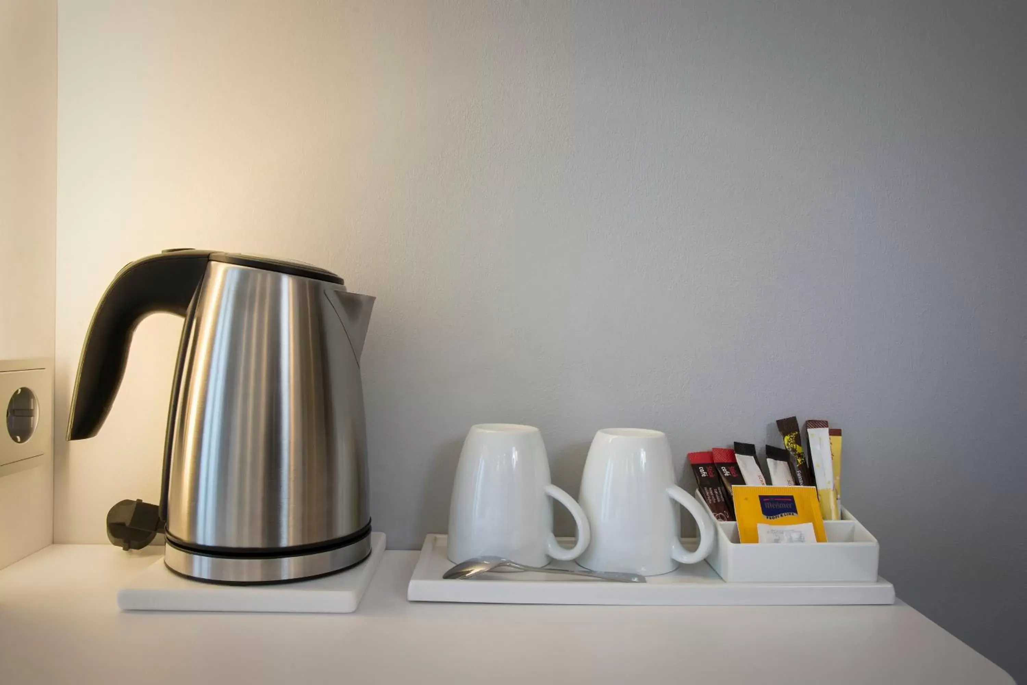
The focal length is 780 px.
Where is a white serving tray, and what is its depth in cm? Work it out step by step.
Pixel: (620, 592)
Endpoints: (411, 579), (891, 596)
Size in pixels = √((891 - 411)² + (596 - 579)²) = 480 px
Actual size ≈ 33.9 cm
Depth = focal length · actual size / size in pixels = 780 · 33.9 / 480 = 55.1 cm
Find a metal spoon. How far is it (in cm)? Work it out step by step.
Pixel: (498, 561)
Endpoints: (447, 571), (644, 577)
Size in pixels = √((644 - 447)² + (577 - 571)²) = 197 px
Actual size ≈ 14.1 cm
Depth = focal length · actual size / size in pixels = 780 · 14.1 / 197 = 55.8 cm
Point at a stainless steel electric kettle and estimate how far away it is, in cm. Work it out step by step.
Pixel: (243, 416)
Endpoints: (197, 250), (287, 579)
Size in pixels = √((287 - 197)² + (579 - 250)²) = 341 px
Actual size ≈ 23.5 cm
Depth = focal length · actual size / size in pixels = 780 · 23.5 / 341 = 53.8 cm
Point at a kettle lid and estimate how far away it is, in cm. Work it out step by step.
Pixel: (278, 266)
Endpoints: (211, 254), (341, 277)
Size in pixels = √((341 - 211)² + (277 - 254)²) = 132 px
Actual size ≈ 9.1 cm
Depth = focal length · actual size / size in pixels = 780 · 9.1 / 132 = 53.8 cm
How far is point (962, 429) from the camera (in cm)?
67.8
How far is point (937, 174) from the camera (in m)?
0.673
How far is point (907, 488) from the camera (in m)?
0.677
